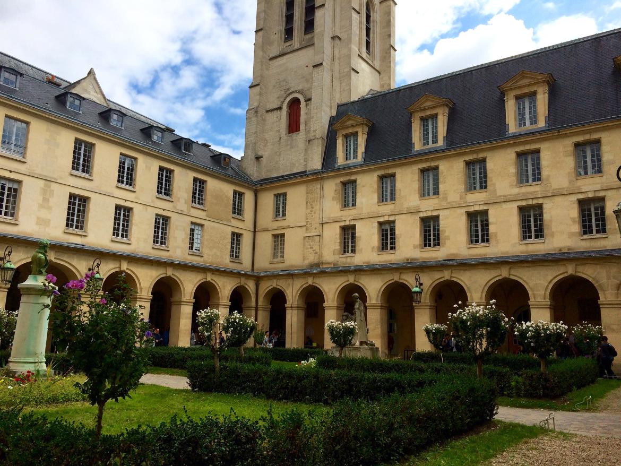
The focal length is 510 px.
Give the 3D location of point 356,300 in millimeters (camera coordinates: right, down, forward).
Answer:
(1930, 2844, 21641)

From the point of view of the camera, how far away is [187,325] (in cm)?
2875

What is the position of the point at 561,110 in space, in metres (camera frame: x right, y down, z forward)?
(12.27, -5.99, 25.19)

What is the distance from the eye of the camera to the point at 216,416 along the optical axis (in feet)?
21.3

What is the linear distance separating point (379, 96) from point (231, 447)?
29310 mm

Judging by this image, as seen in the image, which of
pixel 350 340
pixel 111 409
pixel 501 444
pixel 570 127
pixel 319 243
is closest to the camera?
pixel 501 444

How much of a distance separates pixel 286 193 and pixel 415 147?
8.98 m

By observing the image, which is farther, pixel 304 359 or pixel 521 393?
pixel 304 359

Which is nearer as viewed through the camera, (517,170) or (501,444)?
(501,444)

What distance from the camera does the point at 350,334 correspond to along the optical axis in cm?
1994

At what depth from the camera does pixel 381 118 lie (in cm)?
3175

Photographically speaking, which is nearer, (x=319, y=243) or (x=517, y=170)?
(x=517, y=170)

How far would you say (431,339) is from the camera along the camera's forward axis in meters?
22.0

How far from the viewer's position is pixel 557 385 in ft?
45.9

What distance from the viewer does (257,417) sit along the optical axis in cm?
1024

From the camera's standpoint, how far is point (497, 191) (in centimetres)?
2586

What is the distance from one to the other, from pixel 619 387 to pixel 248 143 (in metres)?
26.6

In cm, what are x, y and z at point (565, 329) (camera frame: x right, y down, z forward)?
(784, 297, 1585)

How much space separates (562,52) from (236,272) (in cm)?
2172

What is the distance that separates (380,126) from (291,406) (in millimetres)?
22542

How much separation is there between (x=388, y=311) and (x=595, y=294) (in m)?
11.5

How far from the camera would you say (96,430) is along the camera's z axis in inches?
259

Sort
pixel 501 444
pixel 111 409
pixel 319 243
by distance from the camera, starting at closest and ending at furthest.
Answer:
1. pixel 501 444
2. pixel 111 409
3. pixel 319 243
